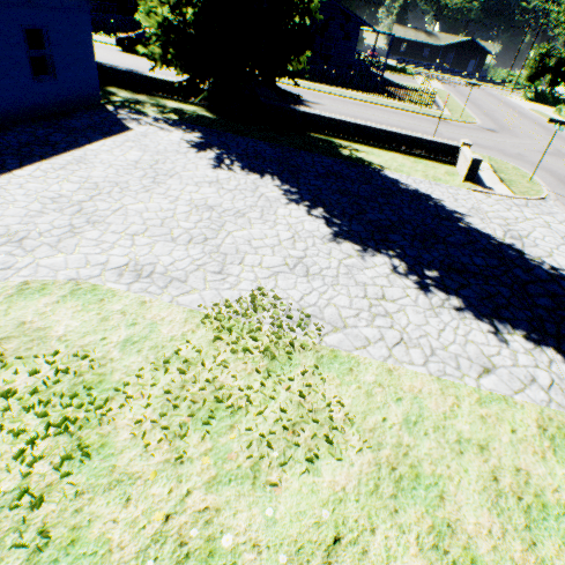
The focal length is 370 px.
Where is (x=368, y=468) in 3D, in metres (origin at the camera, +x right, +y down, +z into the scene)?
(1.00, 2.15, 4.28)

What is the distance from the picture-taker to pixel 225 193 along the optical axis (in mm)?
9893

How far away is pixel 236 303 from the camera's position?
20.6 feet

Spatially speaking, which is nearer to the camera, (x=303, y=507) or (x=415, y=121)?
(x=303, y=507)

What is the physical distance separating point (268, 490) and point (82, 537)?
1.72 meters

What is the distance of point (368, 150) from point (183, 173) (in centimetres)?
860

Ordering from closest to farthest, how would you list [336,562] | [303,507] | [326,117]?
[336,562] < [303,507] < [326,117]

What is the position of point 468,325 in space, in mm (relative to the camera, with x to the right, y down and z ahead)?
(3477, 789, 6710)

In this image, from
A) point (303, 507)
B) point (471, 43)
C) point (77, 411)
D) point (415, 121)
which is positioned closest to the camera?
point (303, 507)

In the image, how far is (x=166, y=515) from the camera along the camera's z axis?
3.68 metres

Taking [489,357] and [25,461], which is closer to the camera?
[25,461]

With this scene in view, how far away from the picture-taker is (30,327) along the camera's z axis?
5355 mm

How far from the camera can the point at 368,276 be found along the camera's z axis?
24.8 ft

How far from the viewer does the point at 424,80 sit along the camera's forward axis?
3784 centimetres

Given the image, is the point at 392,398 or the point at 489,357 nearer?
the point at 392,398

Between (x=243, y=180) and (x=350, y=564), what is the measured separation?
937 cm

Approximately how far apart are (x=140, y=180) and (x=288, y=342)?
6.56 metres

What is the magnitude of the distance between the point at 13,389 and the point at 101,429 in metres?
1.22

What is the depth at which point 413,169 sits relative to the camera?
566 inches

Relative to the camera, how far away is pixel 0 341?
5.10 metres

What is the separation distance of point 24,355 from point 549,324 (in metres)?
8.86

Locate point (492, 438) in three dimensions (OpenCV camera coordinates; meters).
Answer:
(2.81, 2.07, 4.81)

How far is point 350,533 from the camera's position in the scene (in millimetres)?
3723
